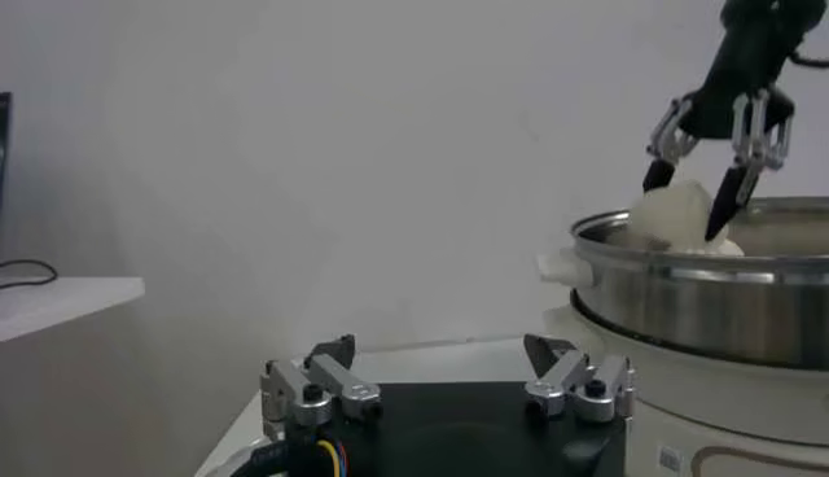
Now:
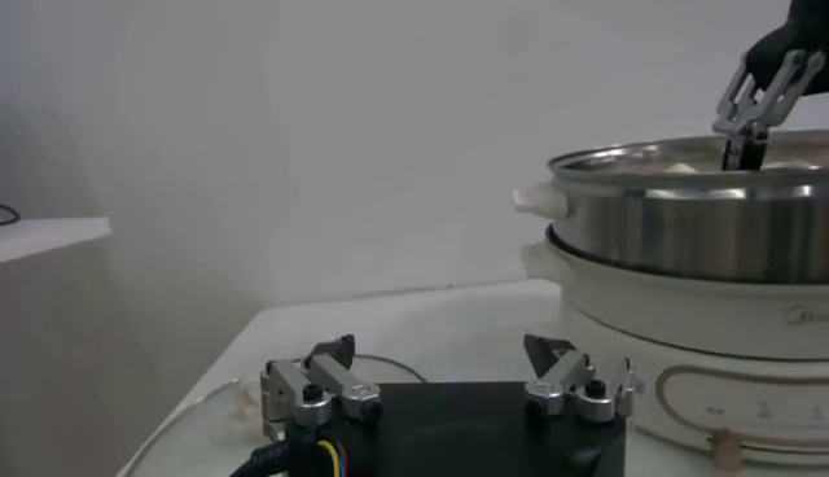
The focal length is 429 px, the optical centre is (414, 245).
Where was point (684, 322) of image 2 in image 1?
[717, 401]
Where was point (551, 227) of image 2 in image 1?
[575, 292]
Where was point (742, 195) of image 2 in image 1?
[771, 279]
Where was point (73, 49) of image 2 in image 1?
[113, 115]
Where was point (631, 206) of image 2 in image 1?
[656, 283]
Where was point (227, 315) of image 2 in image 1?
[247, 367]
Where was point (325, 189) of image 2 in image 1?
[347, 244]
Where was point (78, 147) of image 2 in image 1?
[112, 204]
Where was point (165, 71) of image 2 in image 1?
[197, 134]
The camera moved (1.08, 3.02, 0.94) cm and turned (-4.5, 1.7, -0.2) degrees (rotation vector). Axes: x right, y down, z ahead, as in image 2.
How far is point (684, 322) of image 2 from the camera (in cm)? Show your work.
Same point in image 1: (717, 401)
Lens distortion: small
Corrected for the turn = (717, 401) rotated by (4.5, -1.7, 0.2) degrees = (691, 362)
Parallax in y = 362 − 322 = 40 px
Pixels from centre = 362 − 245 = 117 px
Depth = (focal length × move down − pixels from centre × move ahead) ÷ parallax = (429 × 3.02 − 117 × 0.94) ÷ 40 = (1295.58 − 109.98) ÷ 40 = 1185.6 ÷ 40 = 29.6 cm
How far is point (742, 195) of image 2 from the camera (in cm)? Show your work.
Same point in image 1: (771, 279)
Lens distortion: small
Corrected for the turn = (771, 279) rotated by (4.5, -1.7, 0.2) degrees = (749, 246)
Parallax in y = 246 − 195 = 51 px
Pixels from centre = 246 − 245 = 1 px
Depth = (focal length × move down − pixels from centre × move ahead) ÷ parallax = (429 × 3.02 − 1 × 0.94) ÷ 51 = (1295.58 − 0.94) ÷ 51 = 1294.64 ÷ 51 = 25.4 cm
